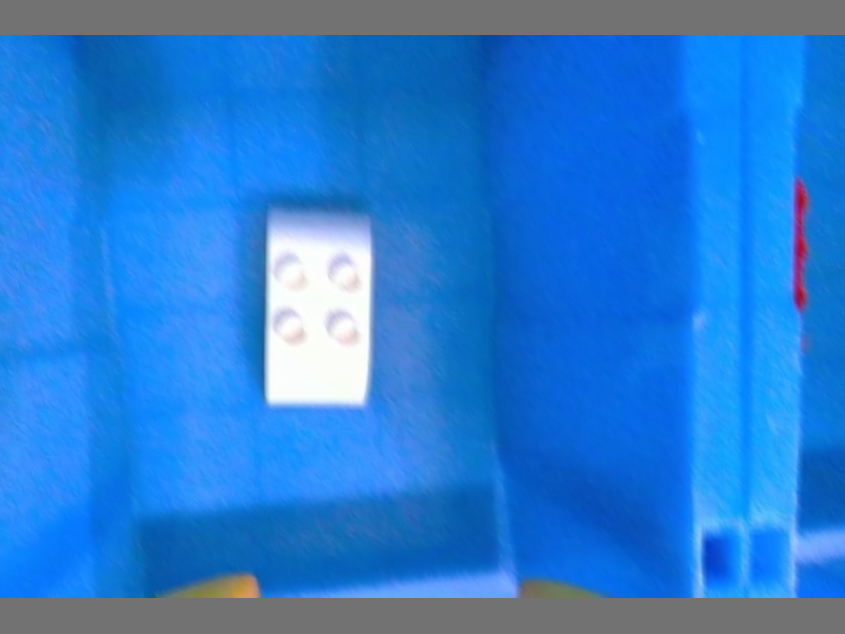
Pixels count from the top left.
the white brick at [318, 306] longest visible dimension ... 0.061 meters
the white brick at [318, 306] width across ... 0.032 meters
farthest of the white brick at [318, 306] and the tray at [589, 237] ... the white brick
